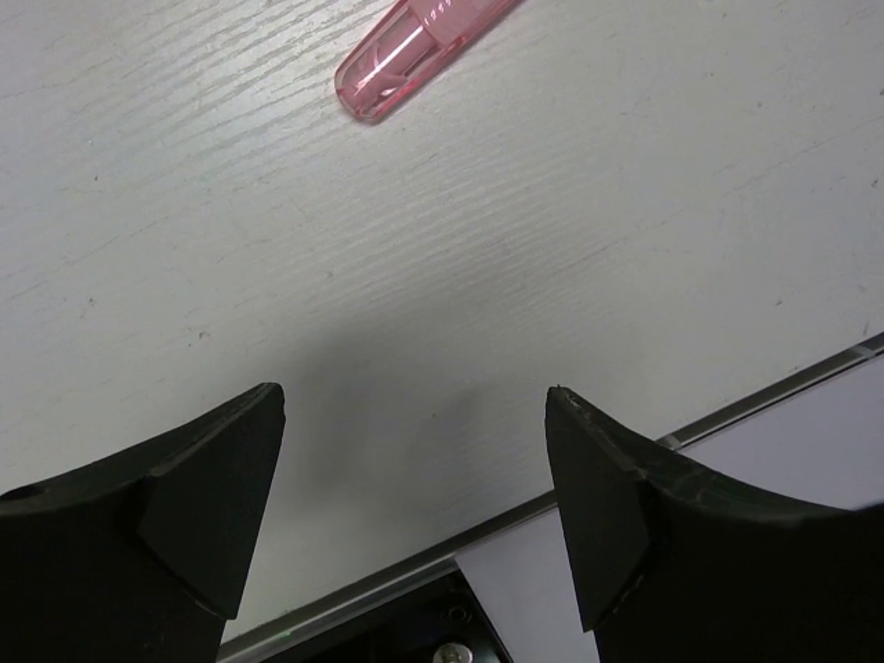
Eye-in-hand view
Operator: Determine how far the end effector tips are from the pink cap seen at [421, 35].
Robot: Around 123 millimetres.
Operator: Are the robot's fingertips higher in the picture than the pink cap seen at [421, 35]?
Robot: No.
